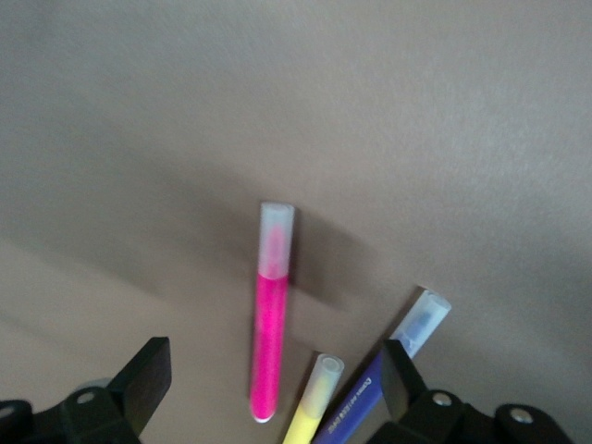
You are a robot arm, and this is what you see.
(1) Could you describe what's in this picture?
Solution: Three markers with translucent caps, one pink, one yellow and one blue-purple, lie on a plain greyish-beige surface. Two black gripper fingers reach in from the bottom corners, the right one partly covering the blue-purple marker. Soft shadows fall across the surface.
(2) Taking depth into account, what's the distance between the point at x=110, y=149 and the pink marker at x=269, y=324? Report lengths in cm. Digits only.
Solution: 12.0
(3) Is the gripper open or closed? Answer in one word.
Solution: Open
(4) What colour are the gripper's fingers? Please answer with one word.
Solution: Black
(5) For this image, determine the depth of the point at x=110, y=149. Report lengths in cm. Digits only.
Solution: 17.6
